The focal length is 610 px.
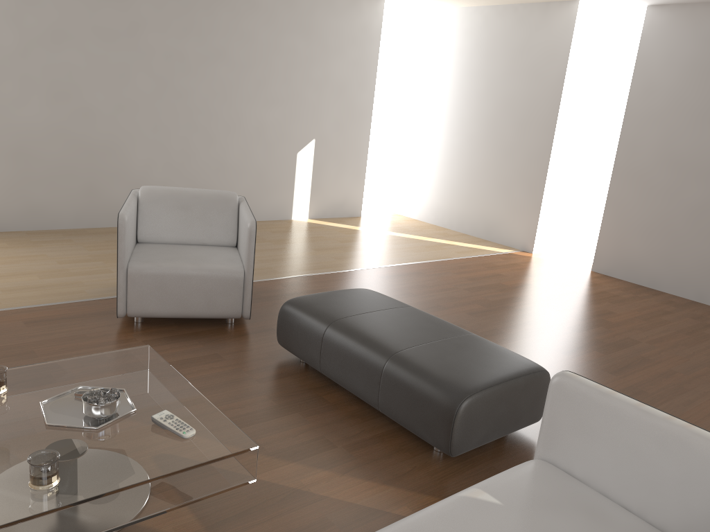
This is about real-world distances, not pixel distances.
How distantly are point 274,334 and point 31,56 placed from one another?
3357 millimetres

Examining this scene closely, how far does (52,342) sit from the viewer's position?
322cm

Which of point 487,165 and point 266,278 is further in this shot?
point 487,165

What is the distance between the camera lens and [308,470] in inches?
92.8

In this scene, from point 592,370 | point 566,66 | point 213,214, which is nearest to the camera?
point 592,370

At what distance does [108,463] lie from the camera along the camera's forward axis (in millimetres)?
1765

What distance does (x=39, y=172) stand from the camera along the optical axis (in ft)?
17.4

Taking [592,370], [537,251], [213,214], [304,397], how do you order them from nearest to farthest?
[304,397] < [592,370] < [213,214] < [537,251]

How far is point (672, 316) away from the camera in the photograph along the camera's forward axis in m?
4.91

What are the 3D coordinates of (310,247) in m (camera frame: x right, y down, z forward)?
(-0.43, -0.18, 5.89)

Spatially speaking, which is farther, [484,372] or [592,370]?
[592,370]

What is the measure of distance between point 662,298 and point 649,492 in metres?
4.27

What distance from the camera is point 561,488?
1.75 meters

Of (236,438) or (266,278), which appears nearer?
(236,438)

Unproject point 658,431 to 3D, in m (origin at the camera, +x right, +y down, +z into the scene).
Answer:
(0.80, 0.44, 1.62)

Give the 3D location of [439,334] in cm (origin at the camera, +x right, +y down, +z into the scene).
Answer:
(41, 33, 294)

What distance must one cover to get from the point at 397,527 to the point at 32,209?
195 inches

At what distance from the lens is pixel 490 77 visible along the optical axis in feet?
22.8

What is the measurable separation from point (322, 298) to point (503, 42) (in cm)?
473

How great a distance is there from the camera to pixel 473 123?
7.19 metres

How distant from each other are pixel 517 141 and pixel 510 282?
6.73 ft

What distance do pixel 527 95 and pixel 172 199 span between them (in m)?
4.24

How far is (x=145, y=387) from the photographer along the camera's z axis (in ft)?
7.31
